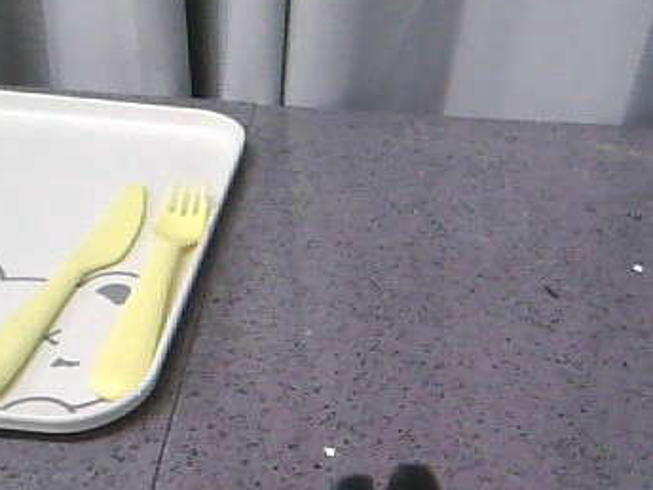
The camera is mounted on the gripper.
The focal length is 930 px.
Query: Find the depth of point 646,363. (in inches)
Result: Around 16.3 in.
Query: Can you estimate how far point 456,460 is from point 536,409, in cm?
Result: Around 4.8 cm.
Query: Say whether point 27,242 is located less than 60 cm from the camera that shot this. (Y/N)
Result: Y
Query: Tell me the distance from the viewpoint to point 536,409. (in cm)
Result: Roughly 38.8 cm from the viewpoint.
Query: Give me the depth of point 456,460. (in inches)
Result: That's 14.3 in.
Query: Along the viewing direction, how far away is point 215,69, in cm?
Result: 62.8 cm, roughly.
